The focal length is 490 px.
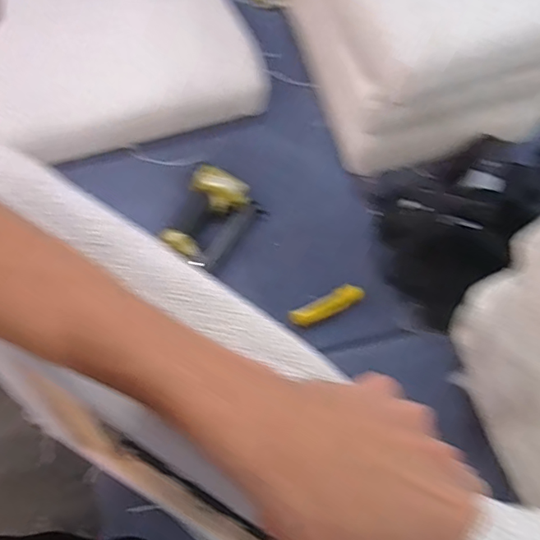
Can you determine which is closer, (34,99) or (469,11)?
(469,11)

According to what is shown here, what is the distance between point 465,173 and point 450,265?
0.697 ft

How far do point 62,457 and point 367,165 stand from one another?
1143 mm

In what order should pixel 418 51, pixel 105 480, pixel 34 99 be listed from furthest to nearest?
pixel 34 99
pixel 418 51
pixel 105 480

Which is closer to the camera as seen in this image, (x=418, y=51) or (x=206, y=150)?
(x=418, y=51)

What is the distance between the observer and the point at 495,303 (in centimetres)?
64.4

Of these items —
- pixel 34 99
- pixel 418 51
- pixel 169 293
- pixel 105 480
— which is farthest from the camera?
pixel 34 99

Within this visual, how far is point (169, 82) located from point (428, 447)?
3.097 feet

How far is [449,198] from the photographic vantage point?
2.889ft

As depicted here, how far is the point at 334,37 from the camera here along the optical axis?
93.4 centimetres

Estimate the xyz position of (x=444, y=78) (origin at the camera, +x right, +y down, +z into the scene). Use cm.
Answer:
(25.1, -27.6, 77.9)

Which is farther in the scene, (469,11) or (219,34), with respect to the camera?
(219,34)

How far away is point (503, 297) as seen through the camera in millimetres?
626

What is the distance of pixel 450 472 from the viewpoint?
21.9cm

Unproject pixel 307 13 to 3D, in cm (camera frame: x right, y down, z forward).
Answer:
(6.9, -49.9, 102.8)

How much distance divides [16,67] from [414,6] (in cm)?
72.9

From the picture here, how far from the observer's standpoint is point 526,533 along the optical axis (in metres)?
0.279

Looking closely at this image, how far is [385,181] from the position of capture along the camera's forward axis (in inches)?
36.45

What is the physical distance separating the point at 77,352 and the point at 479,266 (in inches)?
28.38

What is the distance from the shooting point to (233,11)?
1.065 m

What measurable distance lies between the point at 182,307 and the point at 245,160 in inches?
28.94

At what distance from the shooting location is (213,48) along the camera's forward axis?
1.031 metres

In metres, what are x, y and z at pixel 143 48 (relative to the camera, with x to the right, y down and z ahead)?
(-0.260, -0.448, 1.020)
